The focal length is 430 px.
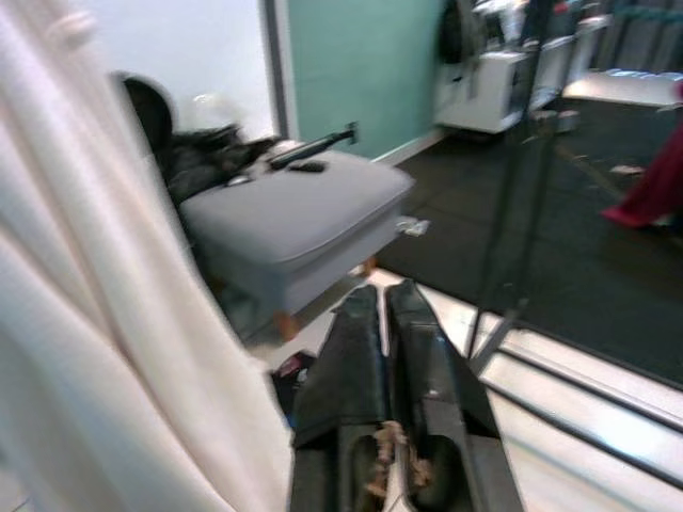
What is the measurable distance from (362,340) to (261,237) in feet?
2.795

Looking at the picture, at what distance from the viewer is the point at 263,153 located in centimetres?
122.3

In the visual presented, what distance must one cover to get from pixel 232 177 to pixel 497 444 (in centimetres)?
111.3

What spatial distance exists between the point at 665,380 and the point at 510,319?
34.4 cm

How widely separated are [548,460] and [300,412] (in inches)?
36.97

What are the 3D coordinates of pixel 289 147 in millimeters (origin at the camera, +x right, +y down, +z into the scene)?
(-158, -300, 1300)

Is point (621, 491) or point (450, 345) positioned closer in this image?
point (450, 345)

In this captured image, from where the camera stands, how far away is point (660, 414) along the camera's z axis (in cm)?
85.8

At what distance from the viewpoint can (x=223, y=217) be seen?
0.967 metres

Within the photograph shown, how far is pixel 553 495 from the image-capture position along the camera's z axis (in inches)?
30.47

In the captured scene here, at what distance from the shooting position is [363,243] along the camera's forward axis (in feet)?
3.550

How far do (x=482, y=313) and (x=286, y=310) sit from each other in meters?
0.439

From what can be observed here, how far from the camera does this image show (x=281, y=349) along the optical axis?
3.492 ft

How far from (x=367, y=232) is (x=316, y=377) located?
3.297 ft

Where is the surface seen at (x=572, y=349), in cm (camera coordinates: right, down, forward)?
(53.5, 23.8, 98.9)

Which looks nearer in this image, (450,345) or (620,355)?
(450,345)

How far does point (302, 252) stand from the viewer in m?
0.898

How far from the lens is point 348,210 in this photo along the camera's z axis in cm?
99.2

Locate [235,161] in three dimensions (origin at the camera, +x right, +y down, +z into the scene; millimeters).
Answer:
(-277, -222, 1115)

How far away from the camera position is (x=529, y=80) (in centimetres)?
65.1
